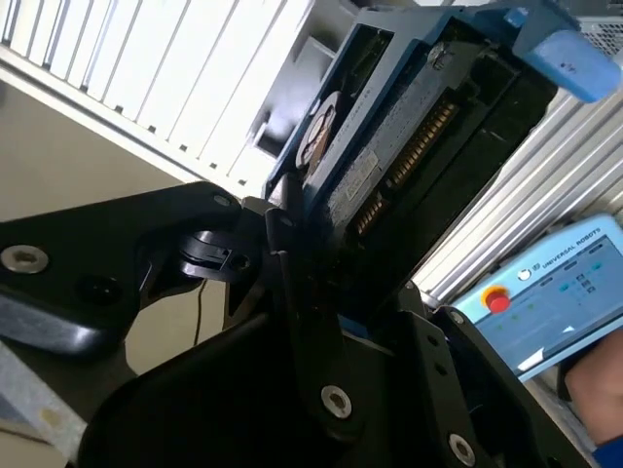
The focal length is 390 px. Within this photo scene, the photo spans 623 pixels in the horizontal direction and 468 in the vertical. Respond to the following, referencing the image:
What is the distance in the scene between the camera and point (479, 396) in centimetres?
10.2

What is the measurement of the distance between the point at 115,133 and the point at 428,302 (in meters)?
0.480

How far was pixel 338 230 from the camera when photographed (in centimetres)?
11.5

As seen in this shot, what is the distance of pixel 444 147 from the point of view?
9.5cm

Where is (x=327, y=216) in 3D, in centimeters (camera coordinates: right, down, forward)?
(0.6, -0.5, 12.5)

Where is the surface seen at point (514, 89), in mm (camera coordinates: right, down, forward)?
(47, -33, 87)

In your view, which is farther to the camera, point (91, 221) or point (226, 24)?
point (226, 24)

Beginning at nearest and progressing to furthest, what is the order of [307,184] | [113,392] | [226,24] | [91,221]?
[113,392], [91,221], [307,184], [226,24]

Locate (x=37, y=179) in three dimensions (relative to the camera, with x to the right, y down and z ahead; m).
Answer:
(-0.347, -0.066, 0.487)

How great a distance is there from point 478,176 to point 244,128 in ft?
1.269

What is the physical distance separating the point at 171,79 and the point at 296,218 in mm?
364

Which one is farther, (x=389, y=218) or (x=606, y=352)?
(x=606, y=352)

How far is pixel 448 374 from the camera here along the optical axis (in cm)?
8.8

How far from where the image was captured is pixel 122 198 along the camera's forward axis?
0.092 metres

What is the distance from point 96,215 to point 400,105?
84mm

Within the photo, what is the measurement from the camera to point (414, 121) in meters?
0.101

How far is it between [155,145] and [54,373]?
44.3cm

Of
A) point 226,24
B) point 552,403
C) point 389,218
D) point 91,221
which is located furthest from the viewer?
point 552,403

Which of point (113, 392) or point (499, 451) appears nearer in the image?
point (113, 392)

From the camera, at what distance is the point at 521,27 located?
8.9 centimetres

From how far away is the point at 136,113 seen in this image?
44.1cm

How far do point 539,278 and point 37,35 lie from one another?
26.04 inches

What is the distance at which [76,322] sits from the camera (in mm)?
62
